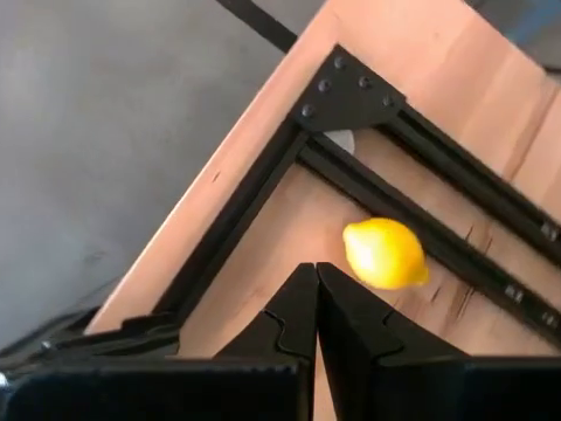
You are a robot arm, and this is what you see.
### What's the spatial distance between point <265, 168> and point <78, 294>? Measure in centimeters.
Approx. 91.1 centimetres.

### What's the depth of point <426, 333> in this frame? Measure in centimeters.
Approx. 6.4 centimetres.

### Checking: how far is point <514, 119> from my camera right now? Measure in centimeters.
Approx. 29.3 centimetres.

